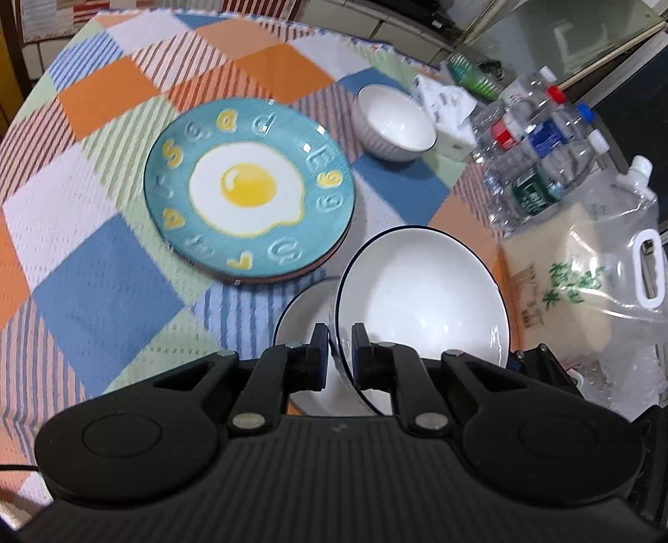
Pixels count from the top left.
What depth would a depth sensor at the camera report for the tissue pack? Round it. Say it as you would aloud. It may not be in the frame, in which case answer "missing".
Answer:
forty-two centimetres
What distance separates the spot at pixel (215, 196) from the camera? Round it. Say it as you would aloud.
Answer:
twenty-six centimetres
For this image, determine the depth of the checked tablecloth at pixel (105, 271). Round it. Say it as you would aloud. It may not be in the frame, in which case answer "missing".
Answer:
twenty-two centimetres
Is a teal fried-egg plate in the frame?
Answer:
yes
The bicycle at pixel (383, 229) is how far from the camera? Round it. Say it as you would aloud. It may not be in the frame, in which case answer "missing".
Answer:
missing
